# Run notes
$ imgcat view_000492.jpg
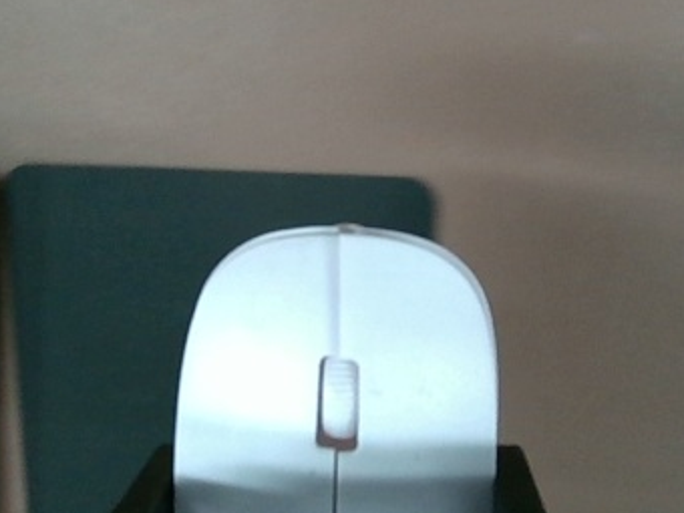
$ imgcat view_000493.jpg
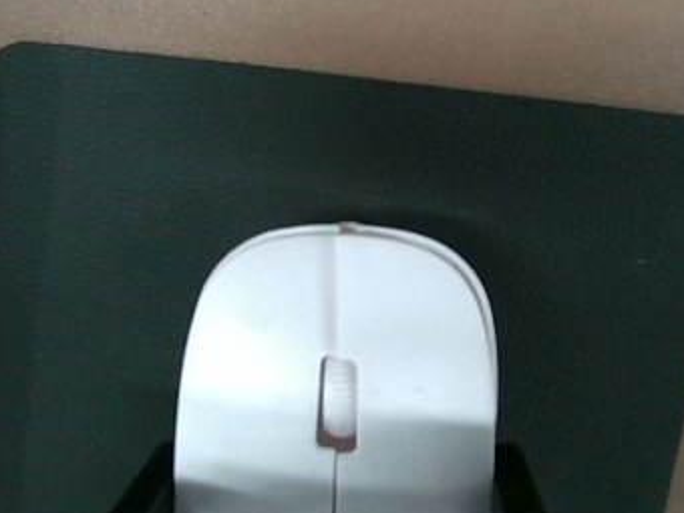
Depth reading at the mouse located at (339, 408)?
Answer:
13.3cm
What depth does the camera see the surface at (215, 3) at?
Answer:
15.7cm
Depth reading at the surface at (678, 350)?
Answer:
17.4cm
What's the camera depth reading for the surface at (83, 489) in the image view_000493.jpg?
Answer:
18.9cm
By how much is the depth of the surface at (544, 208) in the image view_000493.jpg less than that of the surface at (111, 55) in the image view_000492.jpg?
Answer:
11.2cm
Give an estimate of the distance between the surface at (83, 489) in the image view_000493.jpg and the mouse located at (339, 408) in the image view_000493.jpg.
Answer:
8.7cm
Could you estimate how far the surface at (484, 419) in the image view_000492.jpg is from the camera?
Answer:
13.4cm
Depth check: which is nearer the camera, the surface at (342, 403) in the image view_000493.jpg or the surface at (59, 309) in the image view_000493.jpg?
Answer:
the surface at (342, 403) in the image view_000493.jpg
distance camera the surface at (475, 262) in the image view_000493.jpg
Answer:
16.9cm
